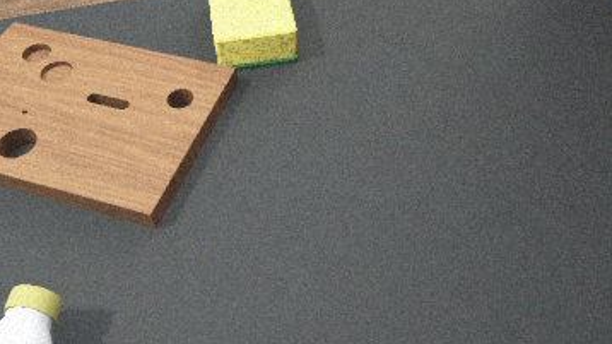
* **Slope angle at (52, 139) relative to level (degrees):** 0°
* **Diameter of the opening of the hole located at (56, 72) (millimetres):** 27 mm
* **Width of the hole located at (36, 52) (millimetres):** 24 mm
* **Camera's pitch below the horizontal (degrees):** 52°
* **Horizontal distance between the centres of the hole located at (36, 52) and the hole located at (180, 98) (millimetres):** 146 mm
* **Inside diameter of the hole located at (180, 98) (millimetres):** 22 mm
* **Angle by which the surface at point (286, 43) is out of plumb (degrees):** 0°
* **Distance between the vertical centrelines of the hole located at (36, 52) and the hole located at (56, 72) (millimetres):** 35 mm
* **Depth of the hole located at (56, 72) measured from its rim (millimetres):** 5 mm
